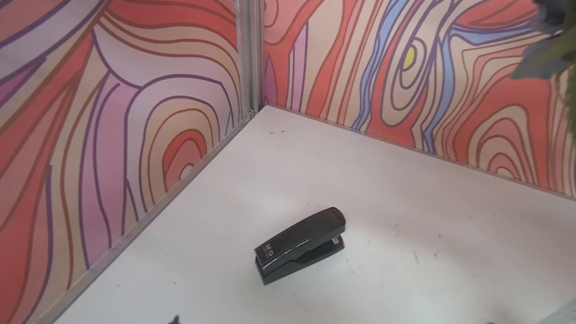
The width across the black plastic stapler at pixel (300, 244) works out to 0.049 metres.
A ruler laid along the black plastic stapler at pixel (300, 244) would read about 0.101 metres.
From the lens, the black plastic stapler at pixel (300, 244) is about 0.302 metres away.
